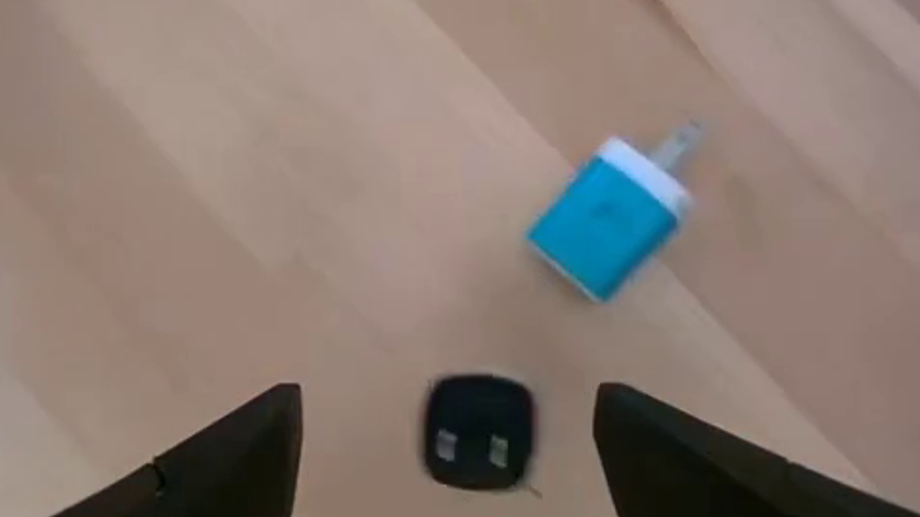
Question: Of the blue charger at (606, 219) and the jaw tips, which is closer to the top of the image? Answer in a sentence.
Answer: The blue charger at (606, 219) is closer to the top edge than the jaw tips.

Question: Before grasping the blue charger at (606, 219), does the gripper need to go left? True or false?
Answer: False

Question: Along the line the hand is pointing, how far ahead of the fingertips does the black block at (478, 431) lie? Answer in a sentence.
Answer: Projected onto the approach axis, the distance from the fingertips to the black block at (478, 431) comes to 3.6 centimetres.

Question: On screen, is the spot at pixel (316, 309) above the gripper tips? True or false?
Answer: True.

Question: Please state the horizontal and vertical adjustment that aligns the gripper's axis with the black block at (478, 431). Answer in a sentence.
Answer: In the end effector's frame, pointing the fingers straight at the black block at (478, 431) calls for a shift of 0.9 centimetres to the right and 2.7 centimetres down.

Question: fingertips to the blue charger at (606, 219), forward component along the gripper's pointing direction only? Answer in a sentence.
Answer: The remaining forward travel before the fingers are even with the blue charger at (606, 219) is 6.0 centimetres.

